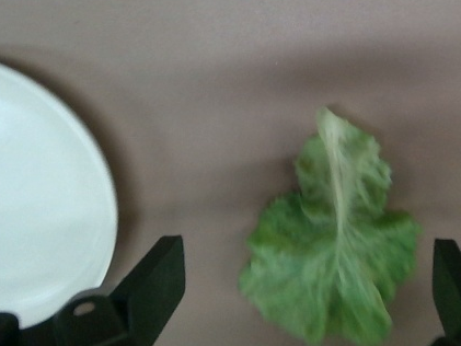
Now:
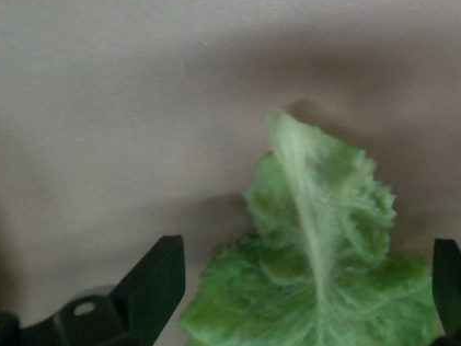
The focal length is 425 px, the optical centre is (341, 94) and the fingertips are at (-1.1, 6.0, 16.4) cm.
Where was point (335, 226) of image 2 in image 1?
[353, 185]
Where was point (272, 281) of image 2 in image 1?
[307, 220]
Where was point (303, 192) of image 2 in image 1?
[336, 160]
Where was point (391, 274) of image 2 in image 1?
[386, 221]
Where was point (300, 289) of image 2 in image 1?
[326, 226]
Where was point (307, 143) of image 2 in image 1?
[340, 130]
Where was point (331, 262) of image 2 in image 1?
[348, 209]
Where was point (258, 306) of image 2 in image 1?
[297, 236]
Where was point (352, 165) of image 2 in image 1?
[366, 146]
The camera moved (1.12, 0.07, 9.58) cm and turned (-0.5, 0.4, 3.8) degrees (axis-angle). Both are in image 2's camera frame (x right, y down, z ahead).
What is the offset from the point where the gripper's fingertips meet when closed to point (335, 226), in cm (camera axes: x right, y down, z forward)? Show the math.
Same point in image 1: (353, 185)
Lens distortion: small
Without the rotation = (353, 185) rotated by (0.5, -0.4, -3.8) degrees = (356, 180)
Shift in y = 180 − 226 = -46 px
Pixels from centre = 180 − 94 = 86 px
Depth = (focal length × move down − pixels from centre × move ahead) ÷ shift = (425 × 0.07 − 86 × 9.58) ÷ (-46) = (29.75 − 823.88) ÷ (-46) = -794.13 ÷ (-46) = 17.3 cm
Right of the camera = (x − centre x) × depth ÷ focal length = (335 − 341) × 17.3 ÷ 425 = -0.2 cm
Down from the camera = (y − centre y) × depth ÷ focal length = (226 − 94) × 17.3 ÷ 425 = 5.4 cm
Offset = (right, down, depth) − fingertips = (-0.2, 5.4, 17.3) − (-1.1, 6.0, 16.4) = (0.9, -0.6, 0.9) cm
Between the fingers? maybe
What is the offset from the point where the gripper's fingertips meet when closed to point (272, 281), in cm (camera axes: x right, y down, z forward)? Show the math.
Same point in image 1: (307, 220)
Lens distortion: small
Without the rotation = (307, 220) rotated by (0.5, -0.4, -3.8) degrees = (312, 218)
Shift in y = 218 − 281 = -63 px
Pixels from centre = 218 − 94 = 124 px
Depth = (focal length × move down − pixels from centre × move ahead) ÷ shift = (425 × 0.07 − 124 × 9.58) ÷ (-63) = (29.75 − 1187.92) ÷ (-63) = -1158.17 ÷ (-63) = 18.4 cm
Right of the camera = (x − centre x) × depth ÷ focal length = (272 − 341) × 18.4 ÷ 425 = -3.0 cm
Down from the camera = (y − centre y) × depth ÷ focal length = (281 − 94) × 18.4 ÷ 425 = 8.1 cm
Offset = (right, down, depth) − fingertips = (-3.0, 8.1, 18.4) − (-1.1, 6.0, 16.4) = (-1.9, 2.1, 2.0) cm
Between the fingers? no
